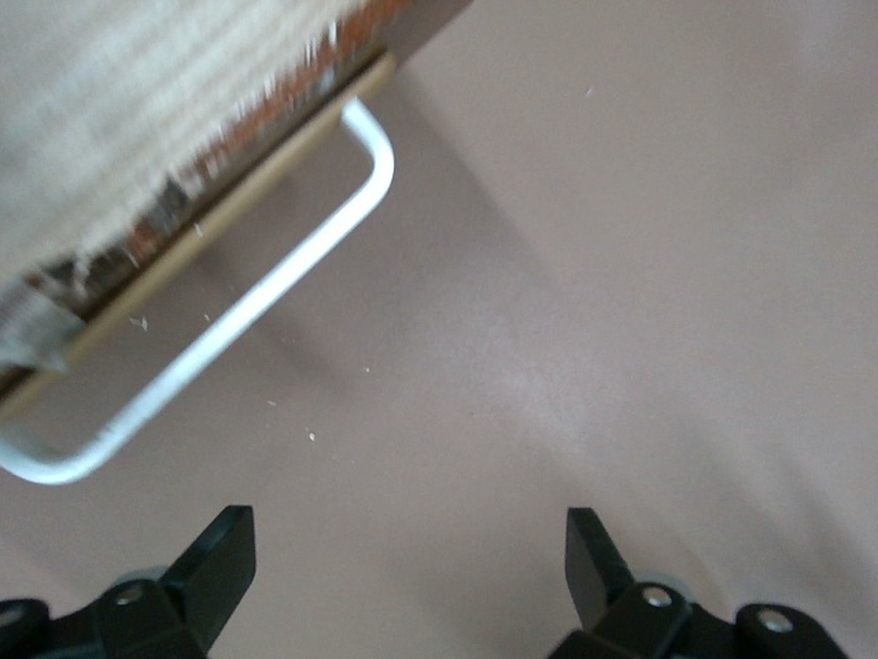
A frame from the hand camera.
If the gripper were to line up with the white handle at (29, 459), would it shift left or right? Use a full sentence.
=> To center on the white handle at (29, 459), the arm must translate left.
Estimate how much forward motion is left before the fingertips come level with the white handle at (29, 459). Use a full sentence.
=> The white handle at (29, 459) lies ahead of the gripper tips, along the gripper axis, by 0.8 cm.
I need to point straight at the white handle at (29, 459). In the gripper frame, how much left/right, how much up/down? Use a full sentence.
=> To center the white handle at (29, 459) on the tool axis, the gripper moves 12.3 cm left and 2.2 cm up.
